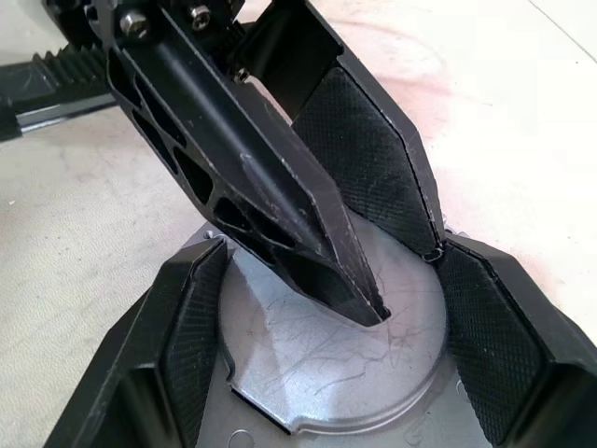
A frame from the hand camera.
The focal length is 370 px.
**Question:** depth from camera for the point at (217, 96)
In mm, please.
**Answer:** about 69 mm

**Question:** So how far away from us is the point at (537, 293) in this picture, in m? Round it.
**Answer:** about 0.07 m

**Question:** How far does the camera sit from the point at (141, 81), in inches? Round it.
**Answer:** about 3 in

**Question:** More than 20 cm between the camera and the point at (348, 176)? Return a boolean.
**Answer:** false

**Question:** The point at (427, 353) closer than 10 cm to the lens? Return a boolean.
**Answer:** true

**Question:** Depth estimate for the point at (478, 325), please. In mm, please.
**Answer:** about 75 mm

